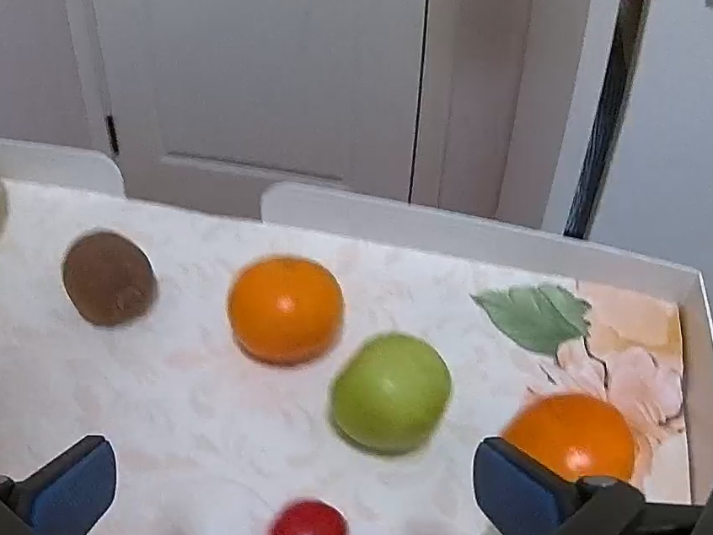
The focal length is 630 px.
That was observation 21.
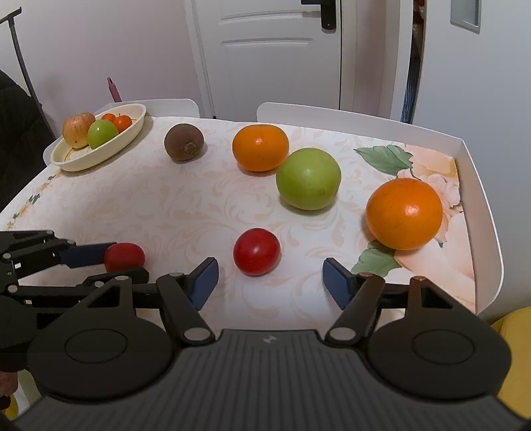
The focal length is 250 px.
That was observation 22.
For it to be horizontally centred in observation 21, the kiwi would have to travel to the right.
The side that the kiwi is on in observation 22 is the left.
